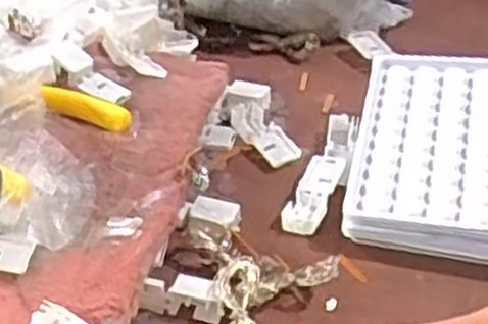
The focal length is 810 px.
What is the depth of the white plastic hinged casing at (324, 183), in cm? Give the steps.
Endpoints: (354, 116), (294, 235)
Actual span ≈ 7.6 cm
Span in the image = √((354 - 294)² + (235 - 116)²) = 133 px
Depth = focal length × actual span / span in the image = 810 × 7.6 / 133 = 46.3 cm
